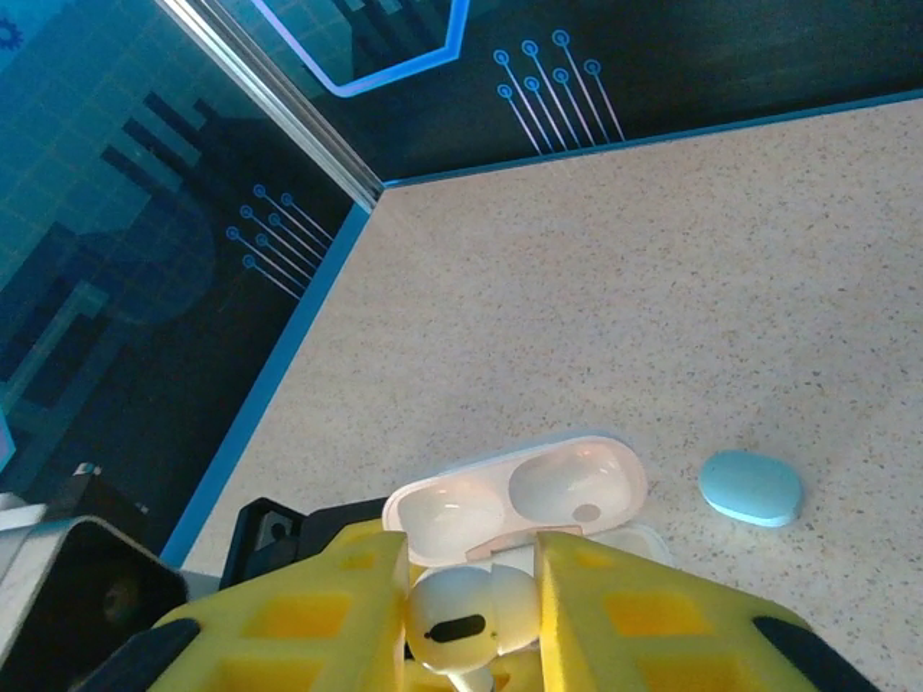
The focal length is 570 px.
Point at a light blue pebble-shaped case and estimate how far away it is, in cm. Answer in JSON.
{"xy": [754, 489], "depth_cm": 34.6}
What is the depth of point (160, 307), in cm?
70.4
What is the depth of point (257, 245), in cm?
79.7
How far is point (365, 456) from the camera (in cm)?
58.8
